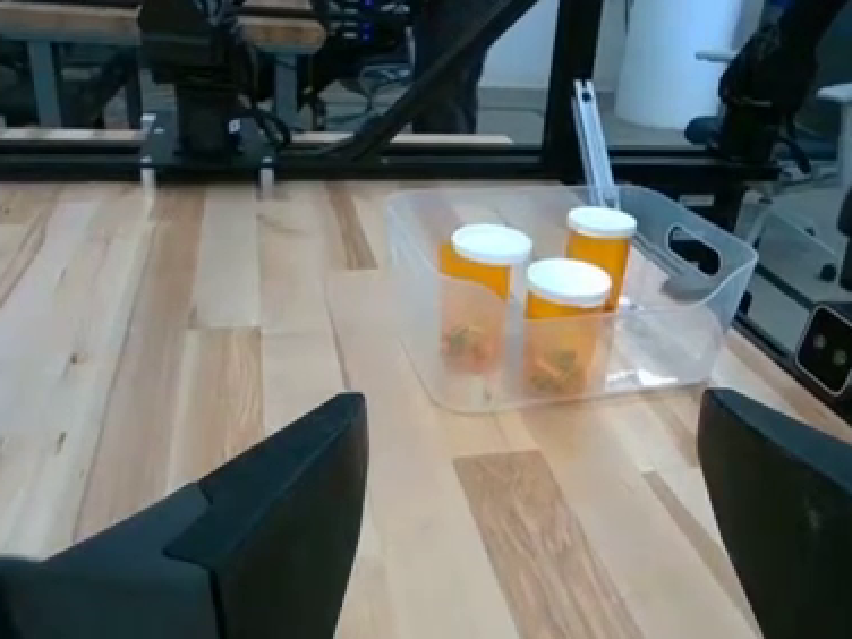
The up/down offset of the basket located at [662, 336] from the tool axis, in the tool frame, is 10.7 cm down.
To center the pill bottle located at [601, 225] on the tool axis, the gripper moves 6.3 cm right and 5.2 cm down.
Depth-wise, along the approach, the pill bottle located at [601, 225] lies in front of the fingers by 32.3 cm.
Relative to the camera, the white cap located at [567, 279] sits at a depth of 39.8 cm.
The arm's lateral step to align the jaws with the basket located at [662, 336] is 9.5 cm right.
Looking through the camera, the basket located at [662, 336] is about 41.4 cm away.
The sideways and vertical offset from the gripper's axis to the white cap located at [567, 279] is 3.9 cm right and 7.2 cm down.
